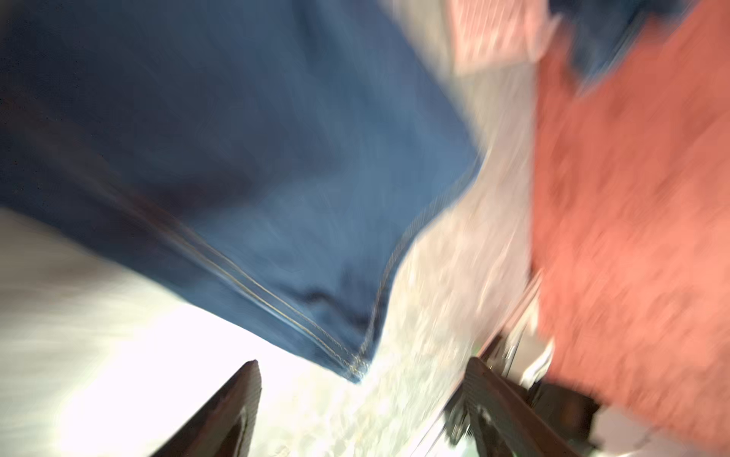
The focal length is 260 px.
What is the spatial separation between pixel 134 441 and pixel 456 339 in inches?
13.55

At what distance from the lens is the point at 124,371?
125 millimetres

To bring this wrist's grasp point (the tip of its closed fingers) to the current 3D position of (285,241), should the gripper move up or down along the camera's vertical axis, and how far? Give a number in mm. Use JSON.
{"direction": "up", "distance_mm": 42}

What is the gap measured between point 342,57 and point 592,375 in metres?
0.797

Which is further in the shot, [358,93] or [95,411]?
[358,93]

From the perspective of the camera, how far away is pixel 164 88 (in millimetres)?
118

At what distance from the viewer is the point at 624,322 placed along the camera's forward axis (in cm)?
51.2

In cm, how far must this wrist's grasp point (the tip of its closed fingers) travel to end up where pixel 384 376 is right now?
19.4

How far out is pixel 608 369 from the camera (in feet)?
1.830

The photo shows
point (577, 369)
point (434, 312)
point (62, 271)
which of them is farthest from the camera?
point (577, 369)

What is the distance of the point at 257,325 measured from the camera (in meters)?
0.165

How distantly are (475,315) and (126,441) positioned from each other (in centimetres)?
39.8

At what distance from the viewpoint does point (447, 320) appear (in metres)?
0.341

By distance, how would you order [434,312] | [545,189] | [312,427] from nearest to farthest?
[312,427]
[434,312]
[545,189]

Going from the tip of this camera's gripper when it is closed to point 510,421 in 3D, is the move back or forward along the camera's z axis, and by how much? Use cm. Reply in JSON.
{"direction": "back", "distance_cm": 2.7}

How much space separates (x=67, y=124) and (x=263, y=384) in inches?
6.38

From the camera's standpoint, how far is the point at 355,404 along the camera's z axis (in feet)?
0.781

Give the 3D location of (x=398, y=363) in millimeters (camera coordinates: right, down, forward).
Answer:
(39, 139, 277)

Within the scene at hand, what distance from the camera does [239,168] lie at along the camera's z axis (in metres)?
0.143

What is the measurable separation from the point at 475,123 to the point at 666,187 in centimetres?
37.2

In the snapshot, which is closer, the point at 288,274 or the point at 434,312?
the point at 288,274

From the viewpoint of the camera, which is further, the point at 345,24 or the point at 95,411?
the point at 345,24

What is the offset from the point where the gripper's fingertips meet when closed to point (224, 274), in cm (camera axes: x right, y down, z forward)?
(-7.9, -2.5, 5.4)

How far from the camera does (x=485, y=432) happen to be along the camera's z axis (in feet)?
0.268

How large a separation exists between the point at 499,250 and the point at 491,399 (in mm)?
409

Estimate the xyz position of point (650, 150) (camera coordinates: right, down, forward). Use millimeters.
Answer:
(480, -118, 426)

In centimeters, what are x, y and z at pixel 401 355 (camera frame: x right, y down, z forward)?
(4.2, 13.1, 27.8)
